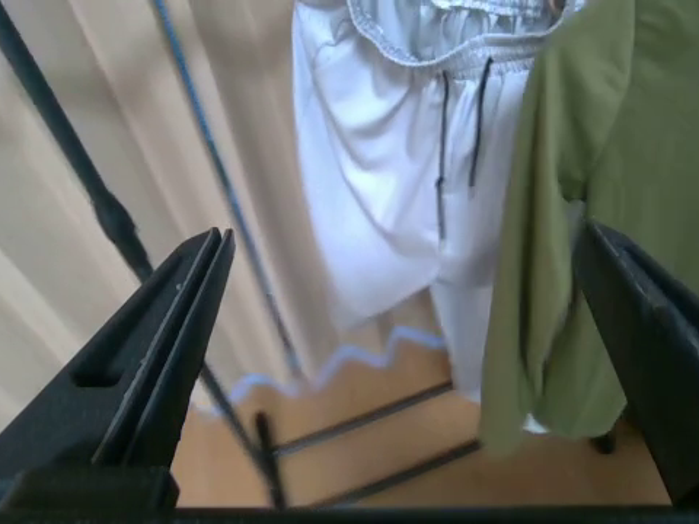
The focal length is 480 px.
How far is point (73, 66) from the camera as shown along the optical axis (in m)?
0.678

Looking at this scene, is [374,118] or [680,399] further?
[374,118]

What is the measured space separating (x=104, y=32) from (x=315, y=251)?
0.534 metres

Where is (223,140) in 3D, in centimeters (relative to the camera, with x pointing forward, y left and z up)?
(74.6, 19.8, 19.1)

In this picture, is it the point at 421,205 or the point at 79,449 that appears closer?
the point at 79,449

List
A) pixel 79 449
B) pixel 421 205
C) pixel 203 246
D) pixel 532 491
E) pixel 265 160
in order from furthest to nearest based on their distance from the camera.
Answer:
pixel 532 491, pixel 265 160, pixel 421 205, pixel 203 246, pixel 79 449

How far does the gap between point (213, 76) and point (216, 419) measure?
2.926ft

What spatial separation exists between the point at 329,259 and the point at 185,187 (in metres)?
0.281

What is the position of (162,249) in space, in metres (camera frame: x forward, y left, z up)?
(0.917, 0.359, 0.025)

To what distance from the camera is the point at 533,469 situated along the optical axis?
1044 millimetres

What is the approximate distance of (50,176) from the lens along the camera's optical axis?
0.737 metres

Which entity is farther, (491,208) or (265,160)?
(265,160)

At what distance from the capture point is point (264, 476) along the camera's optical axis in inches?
39.12

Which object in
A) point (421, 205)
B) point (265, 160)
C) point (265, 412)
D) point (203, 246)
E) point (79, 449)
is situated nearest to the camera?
point (79, 449)

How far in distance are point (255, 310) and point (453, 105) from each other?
682mm

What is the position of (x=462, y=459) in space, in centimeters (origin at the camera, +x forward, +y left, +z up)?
(107.5, -25.7, -45.2)

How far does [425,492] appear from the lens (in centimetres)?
103.9

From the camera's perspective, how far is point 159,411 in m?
0.106

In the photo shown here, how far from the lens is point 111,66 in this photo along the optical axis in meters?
0.696

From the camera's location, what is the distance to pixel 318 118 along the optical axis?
26.39 inches

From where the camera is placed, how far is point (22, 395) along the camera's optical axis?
3.493 feet

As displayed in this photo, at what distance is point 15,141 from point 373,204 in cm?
55.2
